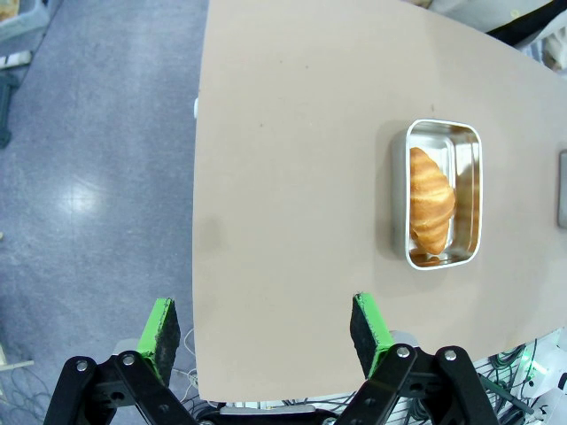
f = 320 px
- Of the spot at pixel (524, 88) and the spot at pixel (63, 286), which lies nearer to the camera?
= spot at pixel (524, 88)
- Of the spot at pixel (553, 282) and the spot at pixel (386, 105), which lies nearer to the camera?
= spot at pixel (386, 105)
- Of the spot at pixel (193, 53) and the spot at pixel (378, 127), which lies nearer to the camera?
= spot at pixel (378, 127)
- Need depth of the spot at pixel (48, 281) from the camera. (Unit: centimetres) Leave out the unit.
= 120.2
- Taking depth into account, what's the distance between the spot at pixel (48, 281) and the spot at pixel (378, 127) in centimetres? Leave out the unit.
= 149.0
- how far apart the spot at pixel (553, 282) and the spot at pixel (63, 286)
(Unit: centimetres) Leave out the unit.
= 173.2
